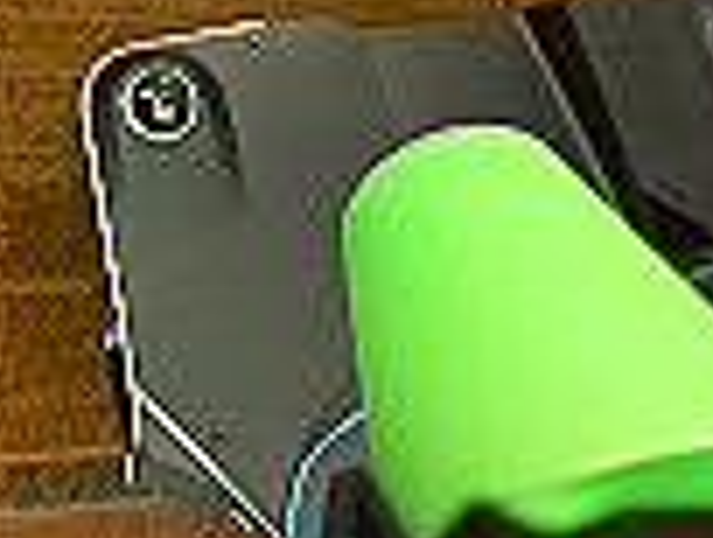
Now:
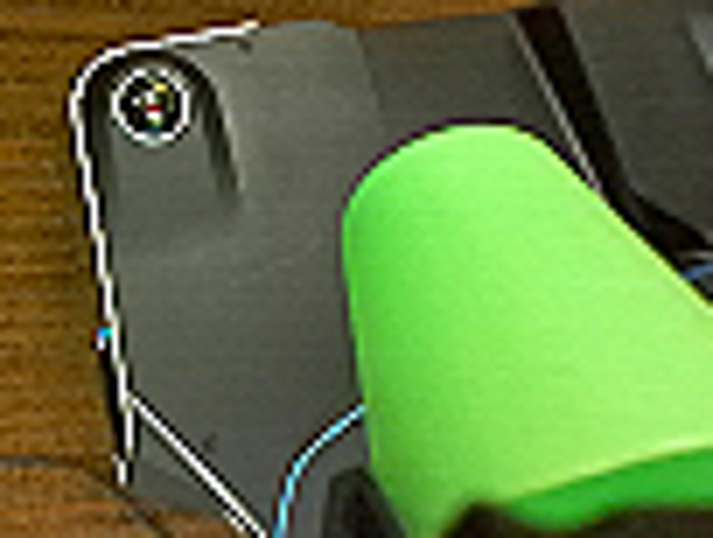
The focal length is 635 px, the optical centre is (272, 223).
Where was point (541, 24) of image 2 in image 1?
[548, 21]
